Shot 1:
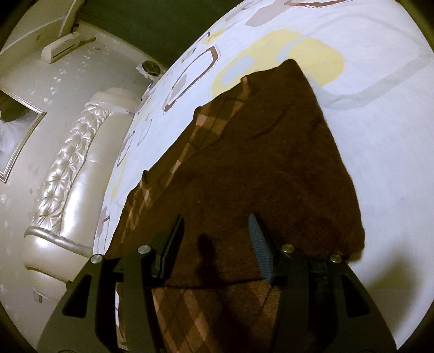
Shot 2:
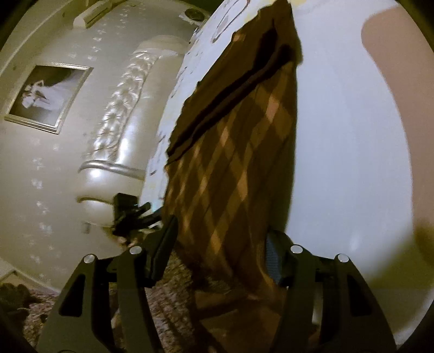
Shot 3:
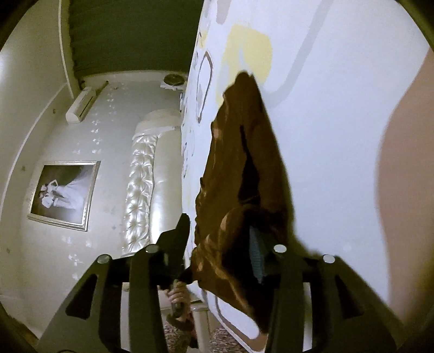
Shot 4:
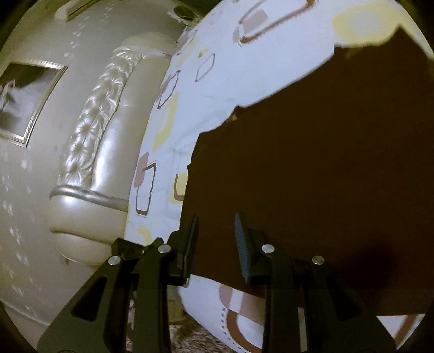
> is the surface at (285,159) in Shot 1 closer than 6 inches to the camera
Yes
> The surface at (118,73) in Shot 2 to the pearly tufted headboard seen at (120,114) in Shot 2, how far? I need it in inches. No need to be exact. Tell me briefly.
I get 28 inches.
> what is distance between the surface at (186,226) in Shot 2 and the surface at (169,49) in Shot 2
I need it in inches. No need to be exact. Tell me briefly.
Roughly 71 inches in a straight line.
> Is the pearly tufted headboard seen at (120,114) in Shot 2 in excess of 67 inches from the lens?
No
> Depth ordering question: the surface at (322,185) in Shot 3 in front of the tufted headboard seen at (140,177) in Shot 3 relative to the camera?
Yes
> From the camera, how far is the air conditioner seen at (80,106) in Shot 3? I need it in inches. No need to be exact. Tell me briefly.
Depth: 73 inches.
